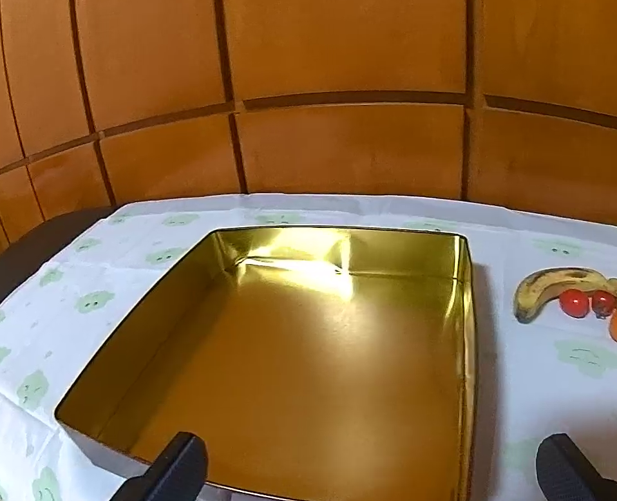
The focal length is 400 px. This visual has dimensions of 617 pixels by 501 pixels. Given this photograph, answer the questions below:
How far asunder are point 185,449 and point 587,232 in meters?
0.553

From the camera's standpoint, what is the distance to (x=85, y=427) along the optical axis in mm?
252

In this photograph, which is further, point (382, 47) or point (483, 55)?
point (382, 47)

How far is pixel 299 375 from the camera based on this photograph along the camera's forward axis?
30.3 cm

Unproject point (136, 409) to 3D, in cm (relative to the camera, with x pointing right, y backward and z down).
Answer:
(-14.9, -29.0, 12.4)

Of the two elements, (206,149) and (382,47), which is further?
(206,149)

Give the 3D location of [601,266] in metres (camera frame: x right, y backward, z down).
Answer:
(0.348, -0.381, 0.005)

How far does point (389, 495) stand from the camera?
0.668 ft

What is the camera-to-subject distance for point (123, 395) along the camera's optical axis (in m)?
0.300

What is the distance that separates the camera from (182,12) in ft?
1.882

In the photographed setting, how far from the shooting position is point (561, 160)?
1.549 feet

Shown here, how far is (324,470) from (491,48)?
20.66 inches

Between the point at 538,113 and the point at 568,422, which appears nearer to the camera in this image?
the point at 568,422

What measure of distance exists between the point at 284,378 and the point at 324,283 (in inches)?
5.09

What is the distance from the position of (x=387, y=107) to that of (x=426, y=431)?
1.484 ft

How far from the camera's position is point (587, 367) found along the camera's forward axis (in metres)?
0.262

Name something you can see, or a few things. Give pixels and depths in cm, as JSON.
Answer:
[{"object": "tin", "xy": [310, 359], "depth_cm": 31.7}]

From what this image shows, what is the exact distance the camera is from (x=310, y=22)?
0.520 metres
